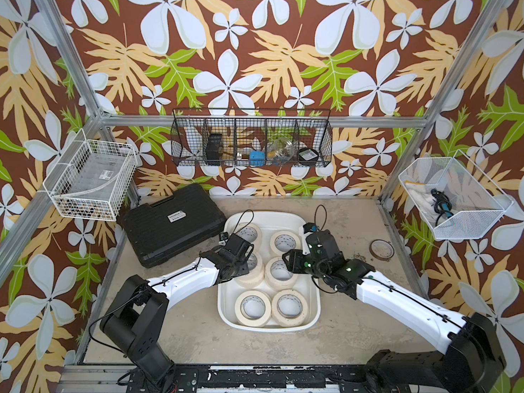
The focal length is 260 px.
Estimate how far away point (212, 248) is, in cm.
72.5
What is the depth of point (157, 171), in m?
1.165
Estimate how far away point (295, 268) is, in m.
0.728
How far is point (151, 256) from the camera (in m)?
0.948
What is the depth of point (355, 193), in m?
1.276
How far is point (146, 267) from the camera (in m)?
0.982
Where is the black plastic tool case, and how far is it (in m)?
(163, 228), 1.041 m
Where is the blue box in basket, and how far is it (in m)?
(257, 158), 0.969 m
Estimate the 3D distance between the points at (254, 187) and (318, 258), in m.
0.662
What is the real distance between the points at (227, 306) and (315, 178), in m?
0.694
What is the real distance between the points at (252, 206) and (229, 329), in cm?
56.5
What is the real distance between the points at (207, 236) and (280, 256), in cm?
30.7
